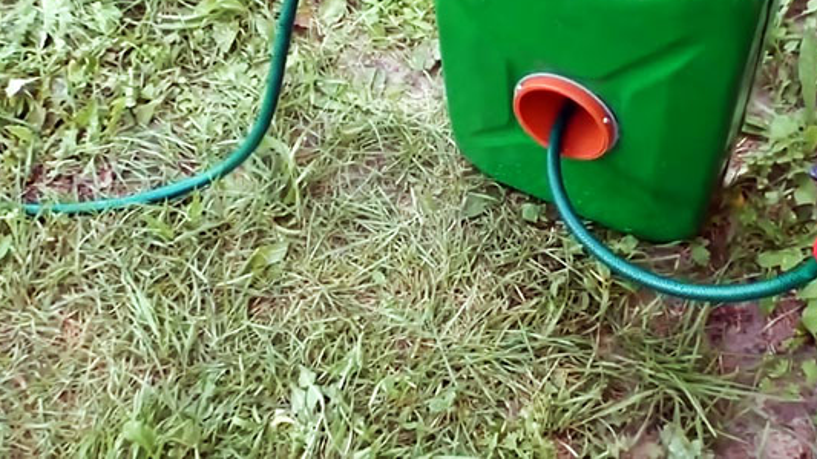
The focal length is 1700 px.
> Please estimate the real-world length of the orange plastic ring, taking its longest visible dimension.
13 cm.
> Depth of the orange plastic ring from the viewer?
199 cm.
